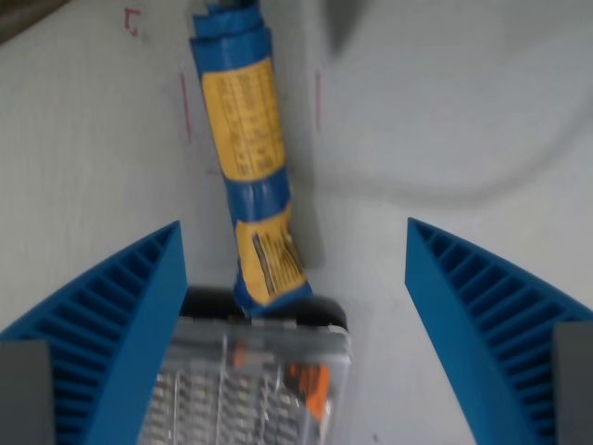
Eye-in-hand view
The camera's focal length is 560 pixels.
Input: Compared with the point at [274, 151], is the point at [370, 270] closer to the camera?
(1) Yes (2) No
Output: (2)
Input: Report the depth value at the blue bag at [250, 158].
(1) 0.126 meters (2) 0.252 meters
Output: (2)
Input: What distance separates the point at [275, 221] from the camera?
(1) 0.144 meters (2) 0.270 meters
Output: (2)
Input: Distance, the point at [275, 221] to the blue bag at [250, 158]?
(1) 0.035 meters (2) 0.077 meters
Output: (1)
